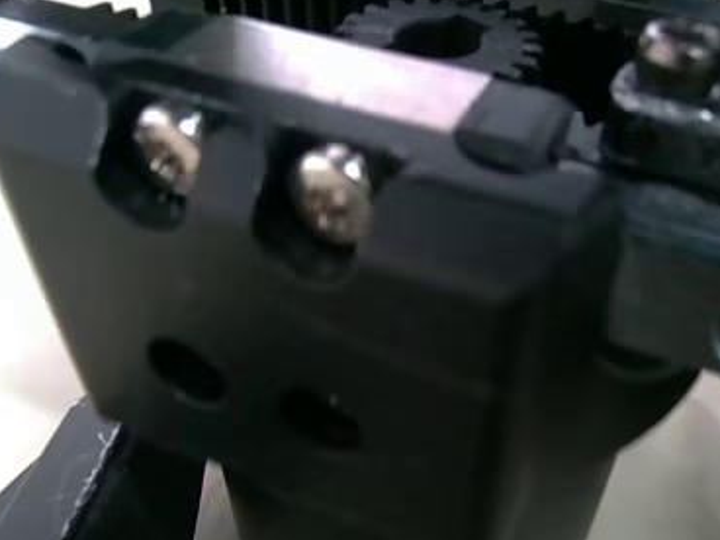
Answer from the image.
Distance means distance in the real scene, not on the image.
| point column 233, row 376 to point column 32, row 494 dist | 2.6 cm |
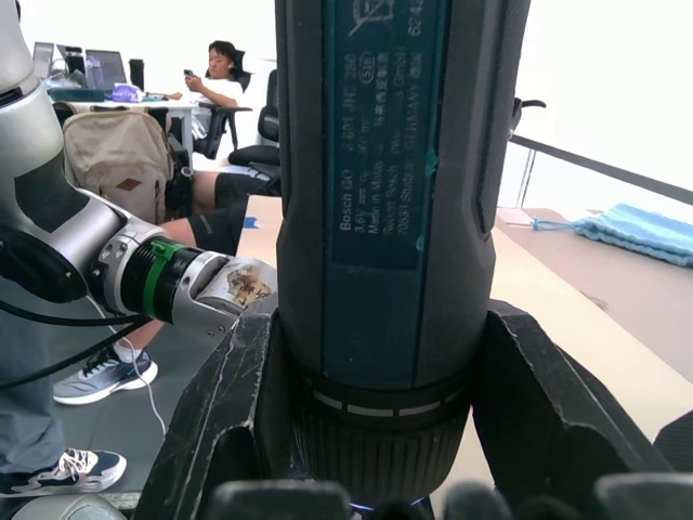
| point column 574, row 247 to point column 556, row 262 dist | 8.5 cm |
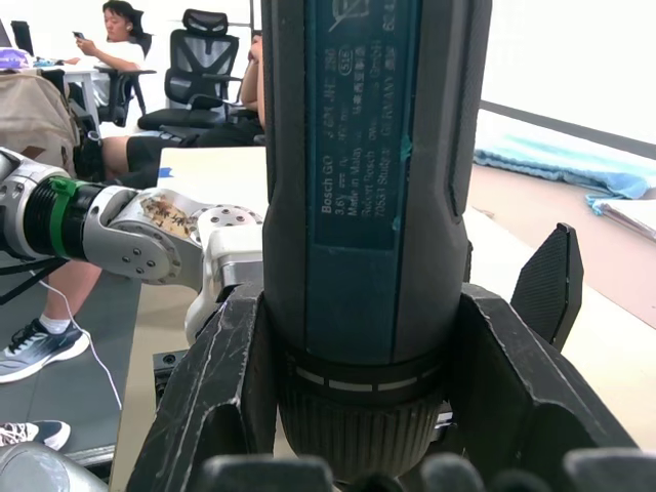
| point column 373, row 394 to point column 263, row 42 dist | 6.2 cm |
